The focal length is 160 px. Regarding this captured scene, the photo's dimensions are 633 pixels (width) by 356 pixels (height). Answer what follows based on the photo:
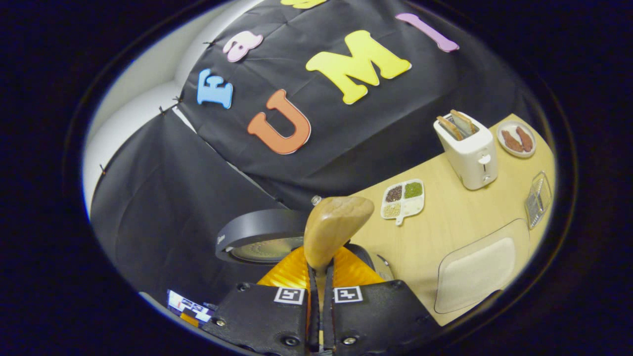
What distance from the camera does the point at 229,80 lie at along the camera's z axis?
551mm

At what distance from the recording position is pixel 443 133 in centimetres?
34.8

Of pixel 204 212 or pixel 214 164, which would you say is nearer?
pixel 214 164

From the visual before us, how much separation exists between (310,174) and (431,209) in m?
0.58

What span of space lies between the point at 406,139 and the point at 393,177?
0.20 meters

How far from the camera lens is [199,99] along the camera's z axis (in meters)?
0.60

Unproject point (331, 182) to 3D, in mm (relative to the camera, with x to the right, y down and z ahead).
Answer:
(70, 5, 809)

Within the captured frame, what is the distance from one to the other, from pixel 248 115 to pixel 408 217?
0.83 metres

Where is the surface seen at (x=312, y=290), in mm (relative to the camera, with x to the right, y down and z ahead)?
(-3, 71, 71)

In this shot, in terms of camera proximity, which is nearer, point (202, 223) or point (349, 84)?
point (349, 84)

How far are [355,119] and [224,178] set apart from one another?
2.319ft

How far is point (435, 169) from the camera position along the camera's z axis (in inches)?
18.48

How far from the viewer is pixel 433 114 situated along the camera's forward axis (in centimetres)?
46.0

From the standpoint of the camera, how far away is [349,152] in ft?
2.25

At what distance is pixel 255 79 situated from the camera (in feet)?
1.79

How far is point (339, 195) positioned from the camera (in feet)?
2.79

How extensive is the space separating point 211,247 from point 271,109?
3.514 feet

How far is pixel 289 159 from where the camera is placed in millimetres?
779

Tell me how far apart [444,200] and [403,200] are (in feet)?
0.50

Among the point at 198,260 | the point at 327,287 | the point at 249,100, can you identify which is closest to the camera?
the point at 327,287

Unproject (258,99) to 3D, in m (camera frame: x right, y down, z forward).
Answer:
(-0.271, -0.434, 0.612)

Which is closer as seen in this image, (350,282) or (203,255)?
(350,282)

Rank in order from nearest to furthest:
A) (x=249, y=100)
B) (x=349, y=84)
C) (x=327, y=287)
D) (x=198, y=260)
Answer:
(x=327, y=287), (x=349, y=84), (x=249, y=100), (x=198, y=260)
